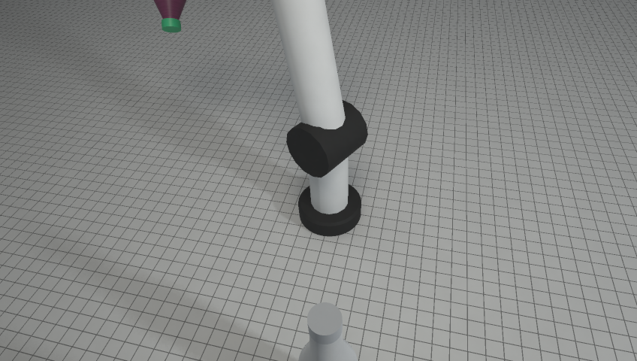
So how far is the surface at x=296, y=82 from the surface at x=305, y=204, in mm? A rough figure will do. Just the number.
239

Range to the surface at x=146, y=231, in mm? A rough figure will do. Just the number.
729

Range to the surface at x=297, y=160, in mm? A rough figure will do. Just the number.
625

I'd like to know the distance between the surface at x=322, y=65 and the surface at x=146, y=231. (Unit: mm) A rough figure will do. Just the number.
440

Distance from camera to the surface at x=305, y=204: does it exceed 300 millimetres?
Yes.

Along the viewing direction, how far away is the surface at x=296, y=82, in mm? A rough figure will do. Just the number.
544

